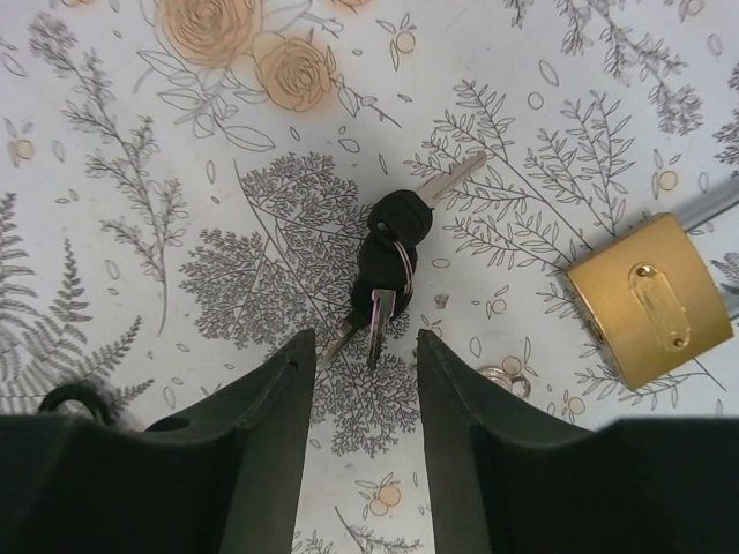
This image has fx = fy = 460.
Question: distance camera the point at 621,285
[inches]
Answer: Approx. 6.7 inches.

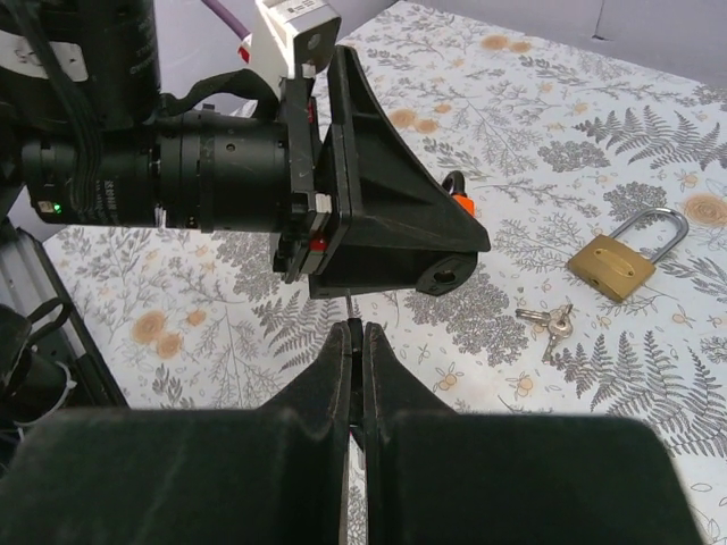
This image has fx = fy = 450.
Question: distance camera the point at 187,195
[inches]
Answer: Approx. 7.8 inches.

